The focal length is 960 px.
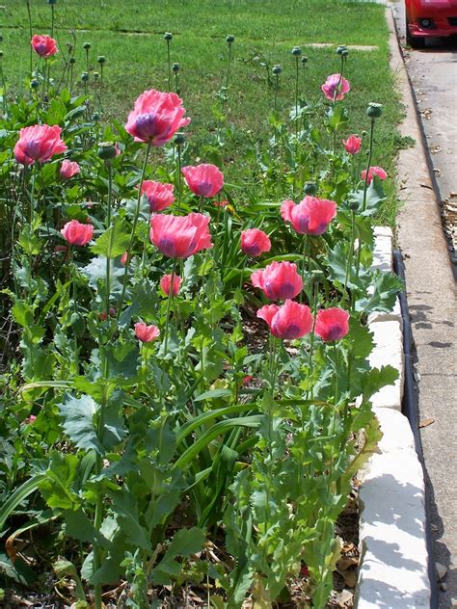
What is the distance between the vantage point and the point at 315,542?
7.22 feet

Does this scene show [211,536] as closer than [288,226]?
Yes

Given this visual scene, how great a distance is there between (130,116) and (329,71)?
8.39 m

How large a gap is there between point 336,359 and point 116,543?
78cm

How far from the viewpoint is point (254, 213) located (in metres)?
4.43

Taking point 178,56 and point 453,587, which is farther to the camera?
point 178,56

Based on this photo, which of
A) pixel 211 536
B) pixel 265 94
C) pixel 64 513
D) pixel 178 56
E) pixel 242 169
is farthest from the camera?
pixel 178 56

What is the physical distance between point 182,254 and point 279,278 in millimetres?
294

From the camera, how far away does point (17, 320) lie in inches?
103

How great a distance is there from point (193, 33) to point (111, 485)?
1190cm

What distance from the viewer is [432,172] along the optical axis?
7.14 m

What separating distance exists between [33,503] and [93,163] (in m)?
1.98

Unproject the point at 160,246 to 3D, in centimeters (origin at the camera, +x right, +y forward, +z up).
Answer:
(-15, 205, 13)

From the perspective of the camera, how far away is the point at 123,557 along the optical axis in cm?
220

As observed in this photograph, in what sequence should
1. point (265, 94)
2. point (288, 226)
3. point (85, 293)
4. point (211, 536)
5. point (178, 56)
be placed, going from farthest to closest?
point (178, 56)
point (265, 94)
point (288, 226)
point (85, 293)
point (211, 536)

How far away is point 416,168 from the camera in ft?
22.1

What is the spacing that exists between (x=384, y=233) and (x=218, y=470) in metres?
2.62

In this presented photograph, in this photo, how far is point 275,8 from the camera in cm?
1694

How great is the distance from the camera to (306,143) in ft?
16.5

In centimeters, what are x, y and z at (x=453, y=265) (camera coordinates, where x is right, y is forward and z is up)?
(127, 541, 22)

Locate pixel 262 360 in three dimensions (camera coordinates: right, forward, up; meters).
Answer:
(0.11, 3.13, -0.18)

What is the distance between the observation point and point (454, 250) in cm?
571

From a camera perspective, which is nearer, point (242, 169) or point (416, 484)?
point (416, 484)
